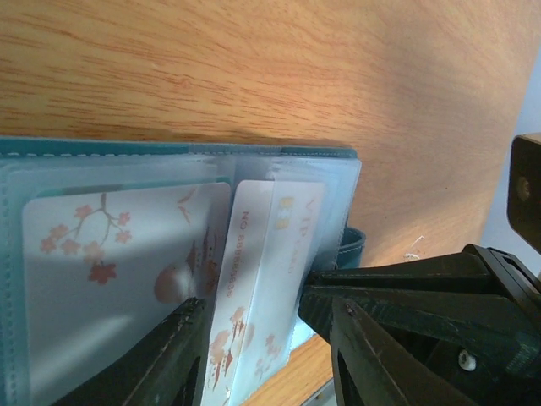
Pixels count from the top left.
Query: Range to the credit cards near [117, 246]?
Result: about 0.076 m
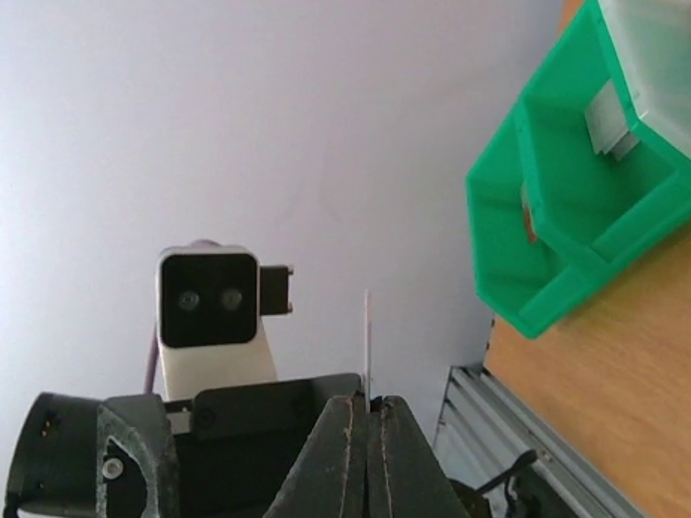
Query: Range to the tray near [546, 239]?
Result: about 0.453 m
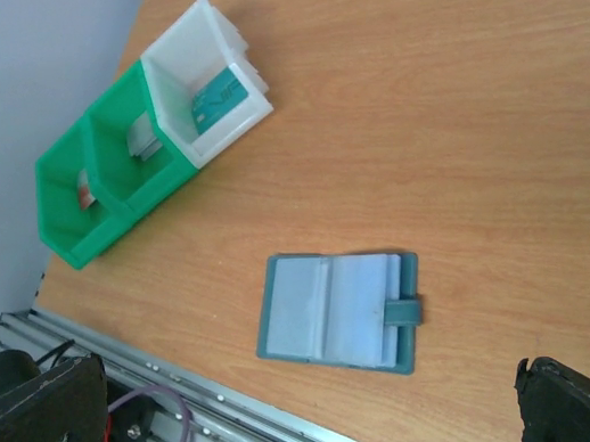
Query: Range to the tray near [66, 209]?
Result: about 0.664 m
